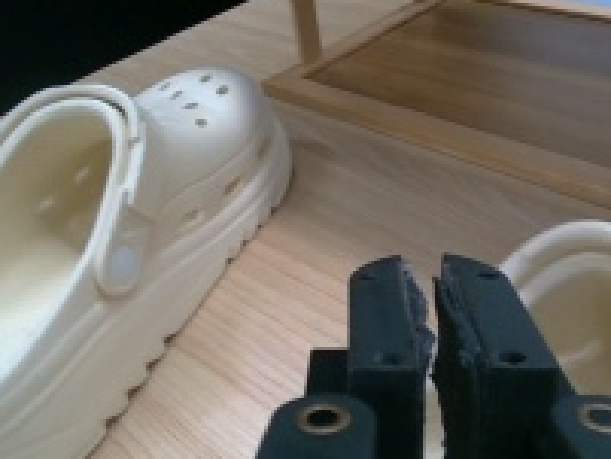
Are the camera and pixel (329,405) separated by more than 2 in?
1: Yes 2: No
=> 1
how far between pixel (439,235) and pixel (332,205)
I need it in inches. Roughly is fine.
=> 3 in
Say whether pixel (332,205) is located less than 6 in from the camera that shot this.
1: Yes 2: No
=> 2
How far into the scene is pixel (275,196), counting from the camera?
1: 7 in 2: 5 in 3: 15 in 4: 10 in
=> 3
Which sits closer to the camera, pixel (56,95) or pixel (384,211), in this frame?
1: pixel (384,211) 2: pixel (56,95)
=> 2
Give me the range from the camera to pixel (214,150).
1: 20 in 2: 13 in
=> 2
